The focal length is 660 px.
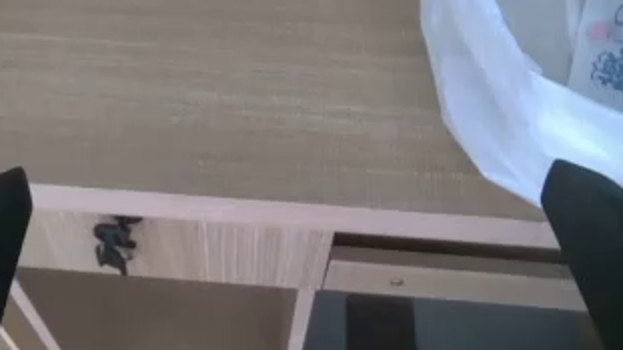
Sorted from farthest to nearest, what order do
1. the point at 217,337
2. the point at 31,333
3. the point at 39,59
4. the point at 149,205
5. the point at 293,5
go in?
the point at 217,337 → the point at 31,333 → the point at 293,5 → the point at 39,59 → the point at 149,205

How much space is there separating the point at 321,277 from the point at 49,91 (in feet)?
0.83

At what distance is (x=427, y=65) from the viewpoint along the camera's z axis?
1.661 ft

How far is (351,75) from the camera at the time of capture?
492mm

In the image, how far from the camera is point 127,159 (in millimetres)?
424

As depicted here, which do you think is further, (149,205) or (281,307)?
(281,307)

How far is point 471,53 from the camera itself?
0.41m

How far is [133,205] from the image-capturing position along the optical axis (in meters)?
0.42

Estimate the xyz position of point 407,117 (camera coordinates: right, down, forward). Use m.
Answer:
(0.065, -0.039, 0.474)

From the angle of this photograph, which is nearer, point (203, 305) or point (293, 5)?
point (293, 5)

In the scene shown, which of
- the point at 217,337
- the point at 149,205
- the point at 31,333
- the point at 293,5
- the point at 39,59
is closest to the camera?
the point at 149,205

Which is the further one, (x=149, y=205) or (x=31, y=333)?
(x=31, y=333)

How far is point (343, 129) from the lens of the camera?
0.46 metres

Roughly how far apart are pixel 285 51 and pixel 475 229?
0.612 feet

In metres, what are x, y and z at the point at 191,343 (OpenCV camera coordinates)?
(-0.178, 0.251, 0.965)

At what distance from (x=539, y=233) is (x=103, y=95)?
0.30m

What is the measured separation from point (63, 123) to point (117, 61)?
68mm

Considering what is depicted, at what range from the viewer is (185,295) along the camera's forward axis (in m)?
1.00

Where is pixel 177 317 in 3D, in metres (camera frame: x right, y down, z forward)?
(-0.201, 0.215, 0.976)

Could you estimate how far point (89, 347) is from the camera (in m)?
0.85

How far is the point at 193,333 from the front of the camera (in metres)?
0.97

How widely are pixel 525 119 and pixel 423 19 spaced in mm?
141

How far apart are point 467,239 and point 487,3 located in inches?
5.76
